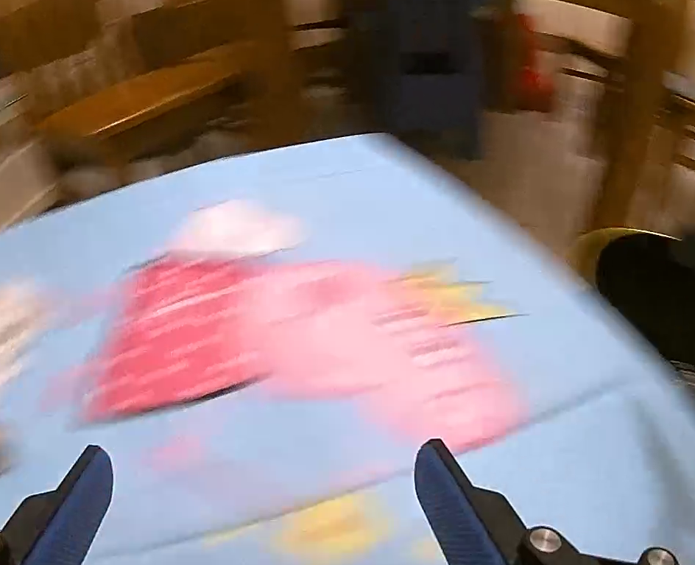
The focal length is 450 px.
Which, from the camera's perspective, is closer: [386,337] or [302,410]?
[302,410]

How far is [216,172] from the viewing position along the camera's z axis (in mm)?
382

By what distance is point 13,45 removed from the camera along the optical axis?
71.6cm

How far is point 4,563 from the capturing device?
0.050 metres

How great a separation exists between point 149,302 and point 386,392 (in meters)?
0.153

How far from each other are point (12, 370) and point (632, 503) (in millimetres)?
343

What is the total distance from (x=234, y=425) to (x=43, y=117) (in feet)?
3.395

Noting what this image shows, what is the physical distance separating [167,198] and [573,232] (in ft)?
3.763

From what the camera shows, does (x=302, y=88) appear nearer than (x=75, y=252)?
No

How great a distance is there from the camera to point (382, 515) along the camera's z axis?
0.156 meters

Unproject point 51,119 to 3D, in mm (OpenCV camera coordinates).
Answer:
(-641, -393, 815)

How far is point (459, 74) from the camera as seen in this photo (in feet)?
4.319

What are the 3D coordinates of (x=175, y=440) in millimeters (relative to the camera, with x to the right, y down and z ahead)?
(-76, 71, 184)

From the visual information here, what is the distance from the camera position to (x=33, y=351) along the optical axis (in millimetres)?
228

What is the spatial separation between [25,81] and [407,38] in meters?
1.080

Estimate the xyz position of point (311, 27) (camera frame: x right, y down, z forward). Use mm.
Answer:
(-84, -890, 1398)

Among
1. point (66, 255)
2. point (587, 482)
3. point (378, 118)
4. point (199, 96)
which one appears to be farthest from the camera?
point (378, 118)

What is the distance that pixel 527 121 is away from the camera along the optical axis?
1851 millimetres

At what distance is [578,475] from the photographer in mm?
168

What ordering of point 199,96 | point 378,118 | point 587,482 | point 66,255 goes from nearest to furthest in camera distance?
1. point 587,482
2. point 66,255
3. point 199,96
4. point 378,118

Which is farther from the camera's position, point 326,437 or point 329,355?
point 329,355

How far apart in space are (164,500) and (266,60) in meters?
0.794

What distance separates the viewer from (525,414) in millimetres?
195
